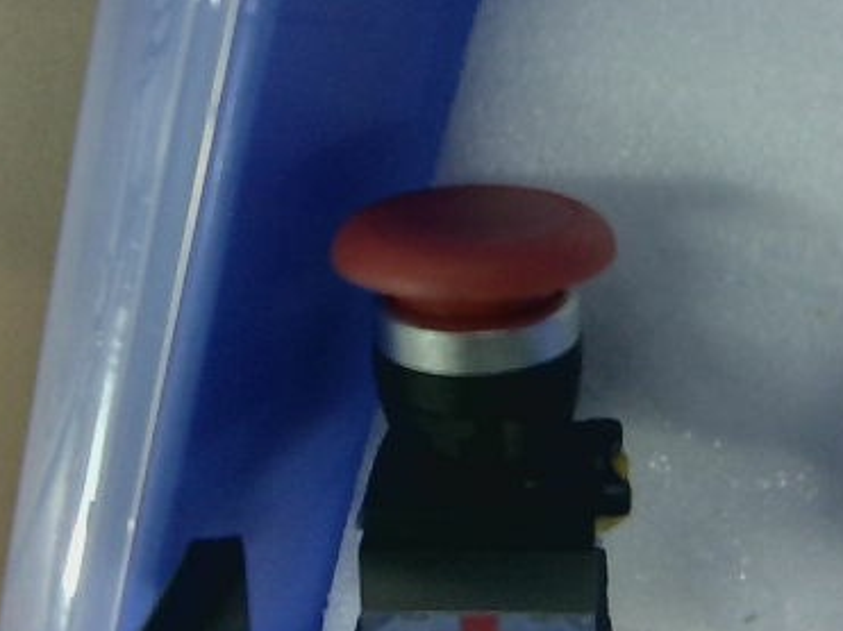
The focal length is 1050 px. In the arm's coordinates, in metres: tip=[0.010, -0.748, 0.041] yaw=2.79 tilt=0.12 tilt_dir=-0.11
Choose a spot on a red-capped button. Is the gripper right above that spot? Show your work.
Red-capped button: pixel (485, 257)
Going straight down, the gripper lands at: (560, 560)
Error right in the image ≈ -0.008 m
Error up in the image ≈ 0.051 m
Image right, in the arm's axes = (cos(yaw), sin(yaw)) = (cos(2.79), sin(2.79)) = (-0.939, 0.344)
Image up, in the arm's axes = (-sin(yaw), cos(yaw)) = (-0.344, -0.939)
Move = error right * image right + error up * image up = -0.008 * (-0.939, 0.344) + 0.051 * (-0.344, -0.939) = (-0.010, -0.051) m
New position = tip + move = (0.010, -0.748) + (-0.010, -0.051) = (0.000, -0.799) m
Distance to move = sqrt((-0.010)^2 + (-0.051)^2) = 0.052 m
Lined up (within 0.02 m)? 0.052 >= 0.02, so no
